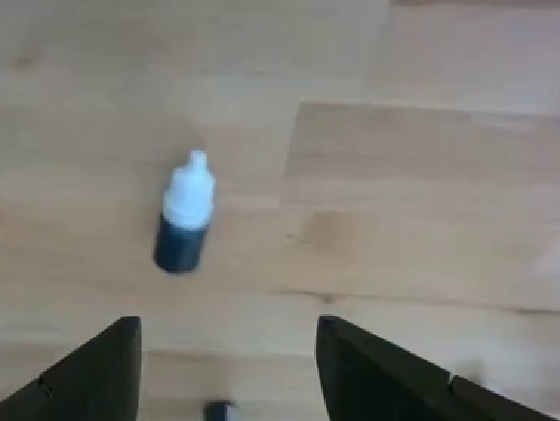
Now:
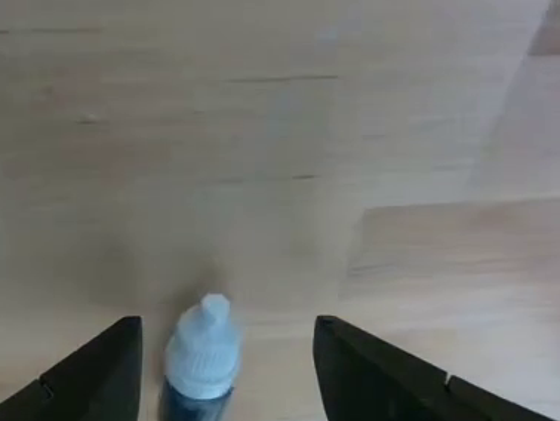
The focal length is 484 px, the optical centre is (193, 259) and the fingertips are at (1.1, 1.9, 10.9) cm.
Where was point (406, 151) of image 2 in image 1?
[321, 61]
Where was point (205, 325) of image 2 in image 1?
[190, 168]
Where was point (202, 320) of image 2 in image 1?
[187, 166]
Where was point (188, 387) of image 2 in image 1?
[176, 217]
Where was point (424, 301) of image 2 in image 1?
[342, 185]
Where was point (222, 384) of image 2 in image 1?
[200, 215]
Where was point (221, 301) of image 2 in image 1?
[201, 154]
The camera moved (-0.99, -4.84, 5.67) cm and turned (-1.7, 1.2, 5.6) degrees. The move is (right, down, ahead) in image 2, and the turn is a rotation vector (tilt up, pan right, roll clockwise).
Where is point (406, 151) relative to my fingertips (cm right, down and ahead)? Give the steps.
In image 1: (321, 61)
Lens distortion: small
With the camera's turn undone = (321, 61) rotated by (1.7, -1.2, -5.6) degrees = (291, 34)
Parallax in y = 34 - 151 = -117 px
Pixels from centre = 34 - 259 = -225 px
Depth = (focal length · move down - pixels from centre · move ahead) / parallax = (484 · (-4.84) - (-225) · 5.67) / (-117) = (-2342.56 - (-1275.75)) / (-117) = -1066.81 / (-117) = 9.1 cm
Right of the camera = (x - centre x) · depth / focal length = (406 - 193) · 9.1 / 484 = 4.0 cm
Down from the camera = (y - centre y) · depth / focal length = (151 - 259) · 9.1 / 484 = -2.0 cm
Offset = (right, down, depth) - fingertips = (4.0, -2.0, 9.1) - (1.1, 1.9, 10.9) = (2.9, -3.9, -1.8) cm
Would closing now pinch that exact spot? no
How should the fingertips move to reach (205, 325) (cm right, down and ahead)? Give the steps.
In image 1: (190, 168)
Lens distortion: small
With the camera's turn undone = (190, 168) rotated by (1.7, -1.2, -5.6) degrees = (170, 154)
Parallax in y = 154 - 325 = -171 px
Pixels from centre = 154 - 259 = -105 px
Depth = (focal length · move down - pixels from centre · move ahead) / parallax = (484 · (-4.84) - (-105) · 5.67) / (-171) = (-2342.56 - (-595.35)) / (-171) = -1747.21 / (-171) = 10.2 cm
Right of the camera = (x - centre x) · depth / focal length = (205 - 193) · 10.2 / 484 = 0.3 cm
Down from the camera = (y - centre y) · depth / focal length = (325 - 259) · 10.2 / 484 = 1.4 cm
Offset = (right, down, depth) - fingertips = (0.3, 1.4, 10.2) - (1.1, 1.9, 10.9) = (-0.8, -0.5, -0.7) cm
Would closing now pinch that exact spot? yes
